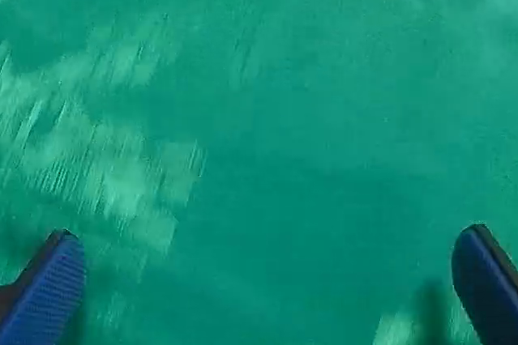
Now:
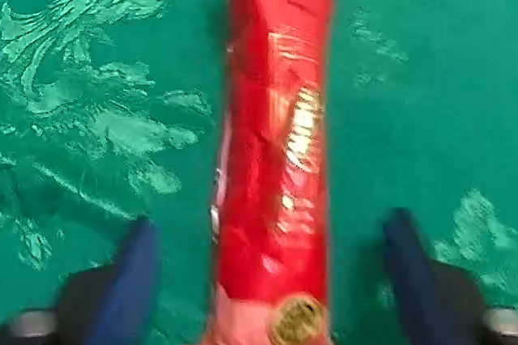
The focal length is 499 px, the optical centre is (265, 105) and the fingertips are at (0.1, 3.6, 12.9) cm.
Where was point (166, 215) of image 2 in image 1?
[157, 264]
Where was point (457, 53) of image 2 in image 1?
[447, 109]
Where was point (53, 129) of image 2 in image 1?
[47, 178]
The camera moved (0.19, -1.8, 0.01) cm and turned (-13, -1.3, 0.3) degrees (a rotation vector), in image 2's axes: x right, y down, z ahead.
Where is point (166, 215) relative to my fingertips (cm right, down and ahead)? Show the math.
Same point in image 1: (157, 264)
Lens distortion: small
Without the rotation = (157, 264) rotated by (13, 1.3, -0.3) degrees = (174, 146)
Shift in y = 146 - 215 = -69 px
Pixels from centre = 146 - 105 = 41 px
Depth = (focal length * move down - pixels from centre * move ahead) / shift = (499 * (-1.8) - 41 * 0.01) / (-69) = (-898.2 - 0.41) / (-69) = -898.61 / (-69) = 13.0 cm
Right of the camera ≈ -2.7 cm
Down from the camera ≈ 3.0 cm
From the fingertips = (right, down, depth) - fingertips = (-2.7, 3.0, 13.0) - (0.1, 3.6, 12.9) = (-2.8, -0.6, 0.1) cm
Between the fingers? maybe
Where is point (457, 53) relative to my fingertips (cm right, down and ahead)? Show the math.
Same point in image 1: (447, 109)
Lens distortion: significant, but it mostly cancels in the depth
Without the rotation = (447, 109) rotated by (13, 1.3, -0.3) degrees = (464, -8)
Shift in y = -8 - 53 = -61 px
Pixels from centre = -8 - 105 = -113 px
Depth = (focal length * move down - pixels from centre * move ahead) / shift = (499 * (-1.8) - (-113) * 0.01) / (-61) = (-898.2 - (-1.13)) / (-61) = -897.07 / (-61) = 14.7 cm
Right of the camera ≈ 6.0 cm
Down from the camera ≈ -1.6 cm
From the fingertips = (right, down, depth) - fingertips = (6.0, -1.6, 14.7) - (0.1, 3.6, 12.9) = (5.9, -5.2, 1.8) cm
Between the fingers? no
